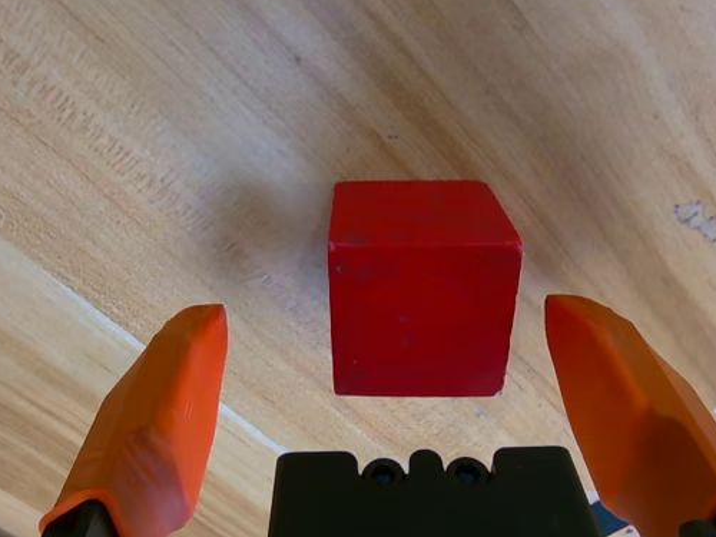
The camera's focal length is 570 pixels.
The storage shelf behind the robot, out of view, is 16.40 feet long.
Depth of the point at x=646, y=414 from the viewer? A rough figure will do. Use a full sentence.
The point at x=646, y=414 is at a depth of 9 cm.
The point at x=259, y=89: how much farther than the red cube at x=424, y=287? A rough figure will do. Use a full sentence.
The extra depth of the point at x=259, y=89 over the red cube at x=424, y=287 is 2 cm.
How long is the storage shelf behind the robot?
16.40 feet
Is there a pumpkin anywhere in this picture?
No, there is no pumpkin in view.
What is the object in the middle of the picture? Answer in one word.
Cube
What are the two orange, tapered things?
They are the fingers of the gripper.
